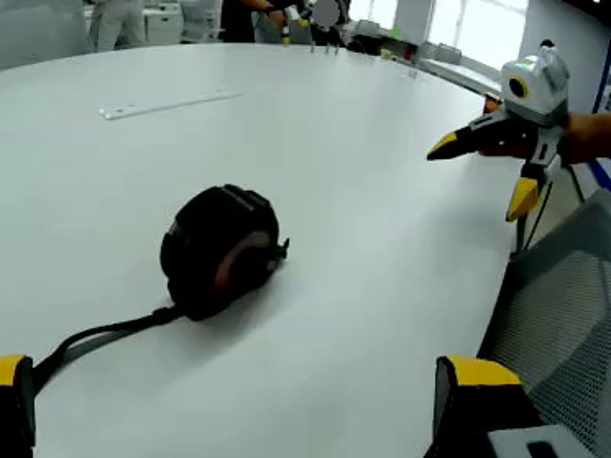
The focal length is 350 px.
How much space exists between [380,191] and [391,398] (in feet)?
0.967

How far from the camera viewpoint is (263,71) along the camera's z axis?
922 millimetres

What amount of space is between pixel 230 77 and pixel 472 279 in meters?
0.713

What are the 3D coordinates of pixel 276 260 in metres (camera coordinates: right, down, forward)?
(-0.023, 0.026, 0.285)

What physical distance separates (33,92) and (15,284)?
0.576 m

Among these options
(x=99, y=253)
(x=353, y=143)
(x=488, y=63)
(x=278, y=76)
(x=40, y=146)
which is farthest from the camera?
(x=488, y=63)

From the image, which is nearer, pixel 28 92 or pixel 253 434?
pixel 253 434

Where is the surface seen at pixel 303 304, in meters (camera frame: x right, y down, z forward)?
(-0.001, 0.060, 0.273)

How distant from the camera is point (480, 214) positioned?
475 mm

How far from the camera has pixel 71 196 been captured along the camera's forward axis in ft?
1.002

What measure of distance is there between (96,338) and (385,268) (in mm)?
257

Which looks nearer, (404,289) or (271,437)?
(271,437)

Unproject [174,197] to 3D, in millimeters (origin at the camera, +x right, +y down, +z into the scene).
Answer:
(-137, -32, 347)

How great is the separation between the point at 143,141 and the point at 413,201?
379 mm

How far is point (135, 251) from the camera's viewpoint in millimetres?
272

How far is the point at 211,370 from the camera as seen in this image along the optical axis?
20.8 centimetres

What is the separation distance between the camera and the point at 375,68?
56.45 inches

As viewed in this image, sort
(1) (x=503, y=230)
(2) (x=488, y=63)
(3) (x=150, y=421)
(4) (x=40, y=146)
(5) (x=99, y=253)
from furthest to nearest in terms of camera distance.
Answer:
(2) (x=488, y=63) > (1) (x=503, y=230) > (4) (x=40, y=146) > (5) (x=99, y=253) > (3) (x=150, y=421)

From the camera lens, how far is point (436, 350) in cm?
26.1

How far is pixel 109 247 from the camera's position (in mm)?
268

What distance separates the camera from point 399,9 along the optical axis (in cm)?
488.3

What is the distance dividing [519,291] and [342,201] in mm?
253

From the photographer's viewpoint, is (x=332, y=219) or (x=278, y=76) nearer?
(x=332, y=219)
